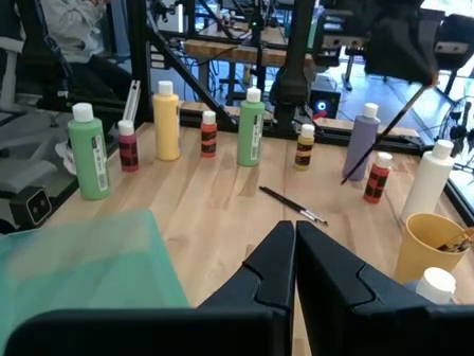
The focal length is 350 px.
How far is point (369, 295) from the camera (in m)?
0.06
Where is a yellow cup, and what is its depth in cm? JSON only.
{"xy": [432, 229], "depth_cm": 47.7}
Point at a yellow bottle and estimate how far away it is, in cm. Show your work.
Pixel: (166, 101)
Edge pixels: (164, 80), (167, 160)
Span in pixels = √((167 − 164)² + (160 − 80)²) = 80 px
True span ≈ 16.2 cm
Depth = focal length × true span ÷ span in pixels = 350 × 16.2 ÷ 80 = 70.9 cm
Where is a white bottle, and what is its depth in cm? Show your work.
Pixel: (436, 164)
Edge pixels: (415, 177), (442, 188)
Span in pixels = √((442 − 415)² + (188 − 177)²) = 29 px
True span ≈ 4.7 cm
Depth = focal length × true span ÷ span in pixels = 350 × 4.7 ÷ 29 = 56.7 cm
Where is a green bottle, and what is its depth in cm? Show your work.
Pixel: (86, 134)
Edge pixels: (81, 102), (96, 199)
Span in pixels = √((96 − 81)² + (199 − 102)²) = 98 px
True span ≈ 16.3 cm
Depth = focal length × true span ÷ span in pixels = 350 × 16.3 ÷ 98 = 58.2 cm
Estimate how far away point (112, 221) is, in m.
0.47
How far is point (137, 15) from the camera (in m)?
0.75
